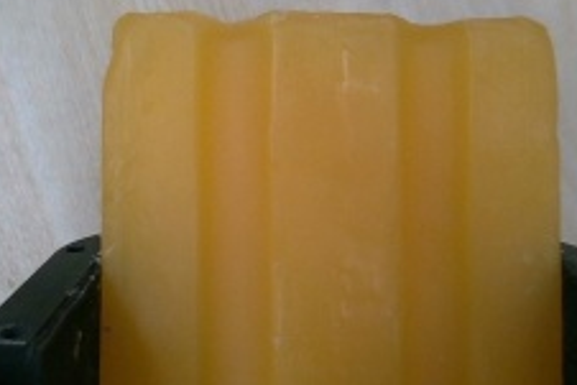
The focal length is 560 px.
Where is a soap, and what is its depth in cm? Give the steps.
Location: (335, 274)
Opposite edges: (103, 271), (560, 271)
Size in pixels = 560 - 103 = 457 px
Real size: about 6.7 cm
Distance = focal length * real size / size in pixels = 560 * 6.7 / 457 = 8.2 cm
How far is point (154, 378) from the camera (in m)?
0.080
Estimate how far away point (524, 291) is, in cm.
8.0
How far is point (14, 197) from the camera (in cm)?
12.1
